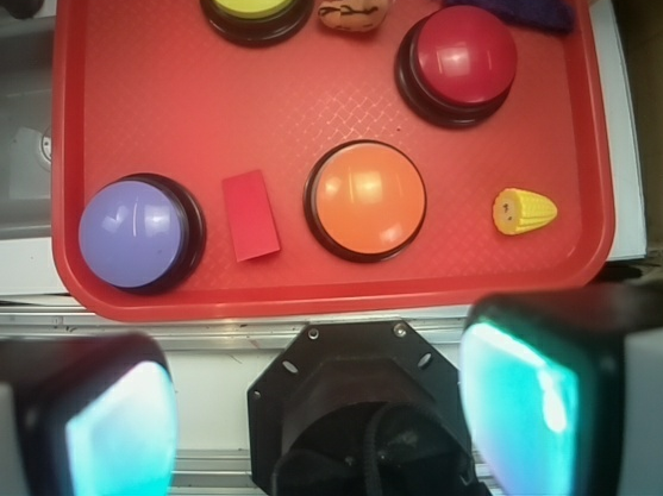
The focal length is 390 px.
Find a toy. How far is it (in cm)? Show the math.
Location: (524, 212)
Opposite edges: (493, 211), (557, 211)
Size in pixels = 557 - 493 = 64 px
Physical size: about 4.5 cm
Distance from the camera = focal length * physical size / size in pixels = 390 * 4.5 / 64 = 27.4 cm
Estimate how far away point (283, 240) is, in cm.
29.1
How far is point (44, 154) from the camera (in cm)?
29.9
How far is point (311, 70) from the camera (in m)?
0.299
